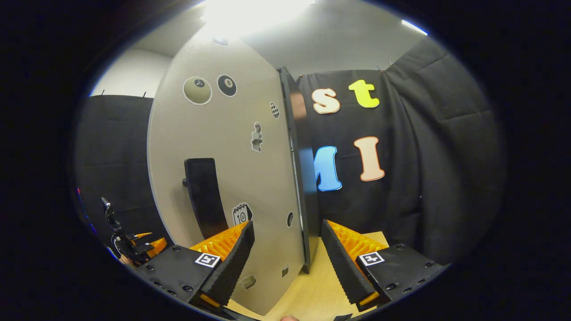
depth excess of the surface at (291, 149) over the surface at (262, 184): 15 centimeters
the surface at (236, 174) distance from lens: 21 centimeters
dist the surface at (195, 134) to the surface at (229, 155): 7 centimeters
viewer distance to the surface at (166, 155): 11 centimeters
